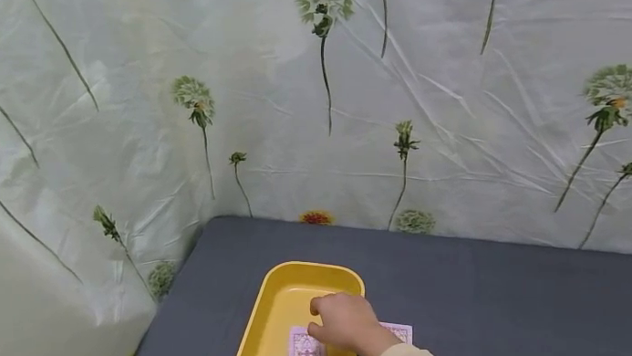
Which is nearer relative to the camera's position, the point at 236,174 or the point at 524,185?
the point at 524,185

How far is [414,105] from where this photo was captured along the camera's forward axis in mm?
654

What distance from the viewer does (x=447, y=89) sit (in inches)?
24.49

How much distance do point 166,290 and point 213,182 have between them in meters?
0.244

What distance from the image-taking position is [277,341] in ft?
2.170

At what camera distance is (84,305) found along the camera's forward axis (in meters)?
0.511

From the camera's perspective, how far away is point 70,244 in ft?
1.752

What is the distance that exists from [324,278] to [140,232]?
327 millimetres

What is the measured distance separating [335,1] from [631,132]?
1.475ft

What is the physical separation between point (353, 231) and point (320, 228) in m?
0.070

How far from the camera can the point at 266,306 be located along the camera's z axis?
2.326ft

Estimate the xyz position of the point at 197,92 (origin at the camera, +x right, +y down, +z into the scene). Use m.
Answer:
(-0.197, -0.157, 0.702)

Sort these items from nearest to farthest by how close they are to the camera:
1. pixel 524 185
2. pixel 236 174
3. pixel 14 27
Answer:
1. pixel 14 27
2. pixel 524 185
3. pixel 236 174

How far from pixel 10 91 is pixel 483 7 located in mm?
564

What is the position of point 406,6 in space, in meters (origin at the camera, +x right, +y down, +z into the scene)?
(0.115, -0.243, 0.558)

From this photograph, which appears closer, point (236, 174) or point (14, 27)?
point (14, 27)

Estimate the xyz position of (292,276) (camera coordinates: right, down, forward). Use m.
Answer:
(-0.039, 0.185, 0.715)

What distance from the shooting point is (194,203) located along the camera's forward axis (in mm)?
855

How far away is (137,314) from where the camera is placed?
659mm

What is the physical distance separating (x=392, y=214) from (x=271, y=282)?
0.272 meters

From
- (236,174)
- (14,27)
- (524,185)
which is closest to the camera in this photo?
(14,27)

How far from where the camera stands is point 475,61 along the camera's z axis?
0.590m
